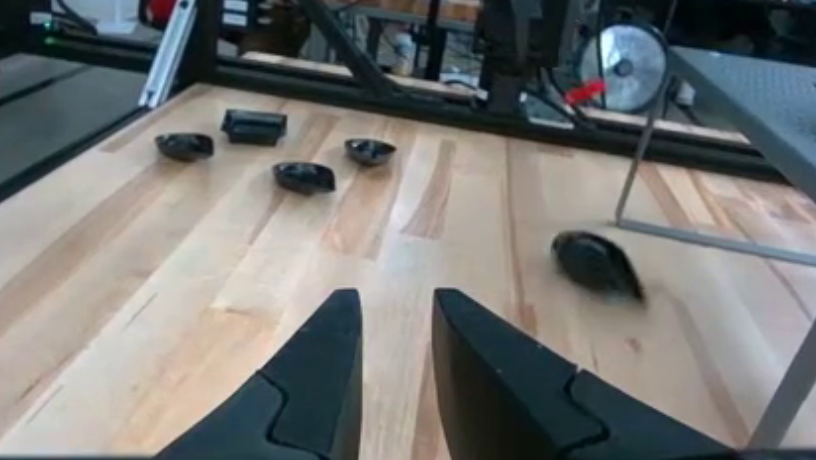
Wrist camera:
Q: What is the depth gap between the gripper fingertips and the black plate at (302,177), along the approach direction only?
A) 0.16 meters
B) 0.42 meters
C) 0.26 meters
D) 0.69 meters
A: B) 0.42 meters
Q: Align with the black plate at (302,177): left or right?
A) left
B) right
A: A) left
